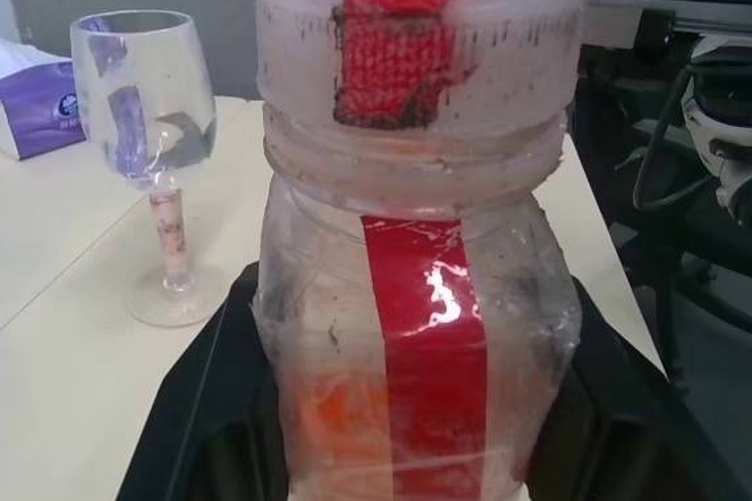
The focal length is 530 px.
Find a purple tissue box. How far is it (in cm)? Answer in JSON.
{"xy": [25, 111], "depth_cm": 47.7}
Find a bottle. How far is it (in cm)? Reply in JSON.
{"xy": [416, 308], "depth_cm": 5.8}
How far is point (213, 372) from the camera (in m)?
0.064
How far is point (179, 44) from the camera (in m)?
0.246
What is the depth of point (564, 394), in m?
0.063
